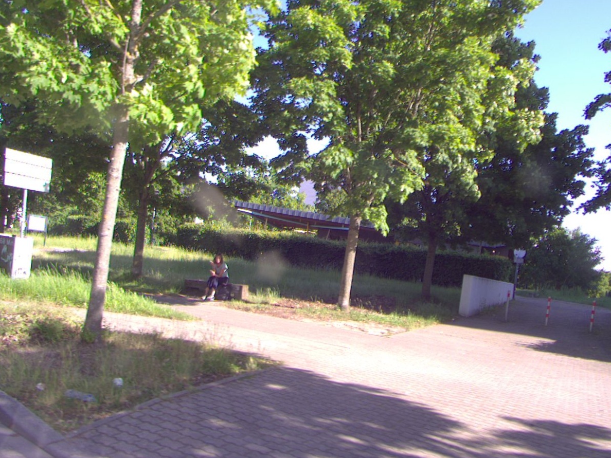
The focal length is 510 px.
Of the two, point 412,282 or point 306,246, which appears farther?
point 306,246

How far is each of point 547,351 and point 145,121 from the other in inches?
352

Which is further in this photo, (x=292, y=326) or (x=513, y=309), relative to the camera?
(x=513, y=309)

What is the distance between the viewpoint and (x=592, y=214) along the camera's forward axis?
15.5 metres

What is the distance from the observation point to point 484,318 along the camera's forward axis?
55.2 ft

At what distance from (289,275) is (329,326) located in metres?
13.5

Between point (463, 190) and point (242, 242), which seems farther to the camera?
point (242, 242)

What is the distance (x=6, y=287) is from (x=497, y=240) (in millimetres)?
16432

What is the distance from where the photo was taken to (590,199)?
53.2 feet

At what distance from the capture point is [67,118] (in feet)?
23.3

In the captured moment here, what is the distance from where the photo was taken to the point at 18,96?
7291mm

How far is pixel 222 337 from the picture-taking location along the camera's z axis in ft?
27.1

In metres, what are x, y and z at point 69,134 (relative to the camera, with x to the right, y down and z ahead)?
(-3.14, -1.19, 7.06)

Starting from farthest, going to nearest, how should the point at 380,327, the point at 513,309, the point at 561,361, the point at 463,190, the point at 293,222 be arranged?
the point at 293,222
the point at 513,309
the point at 463,190
the point at 380,327
the point at 561,361

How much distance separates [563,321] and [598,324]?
1.18m

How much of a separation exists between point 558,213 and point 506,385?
13753 mm

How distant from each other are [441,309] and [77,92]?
1266 cm

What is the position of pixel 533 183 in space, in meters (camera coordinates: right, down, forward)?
(7.00, -1.36, 15.44)

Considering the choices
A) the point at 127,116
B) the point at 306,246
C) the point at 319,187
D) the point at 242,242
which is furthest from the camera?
the point at 242,242

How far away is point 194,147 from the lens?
17302mm

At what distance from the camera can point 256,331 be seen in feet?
30.7

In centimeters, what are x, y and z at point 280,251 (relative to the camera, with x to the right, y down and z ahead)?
(-154, 134, 3147)

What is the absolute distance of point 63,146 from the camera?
13412 mm
